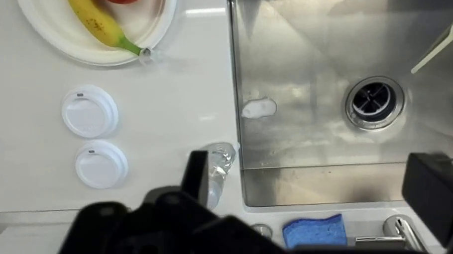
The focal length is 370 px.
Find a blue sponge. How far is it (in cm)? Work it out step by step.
Position in the image: (306, 231)
Edge pixels: (282, 233), (344, 229)
Apparent size = √((344 - 282)² + (233 - 229)²) = 62 px
Physical size ≈ 11.0 cm
Distance = focal length × physical size / apparent size = 370 × 11.0 / 62 = 65.6 cm
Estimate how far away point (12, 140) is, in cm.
62.2
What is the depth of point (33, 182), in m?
0.653
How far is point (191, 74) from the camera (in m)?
0.563
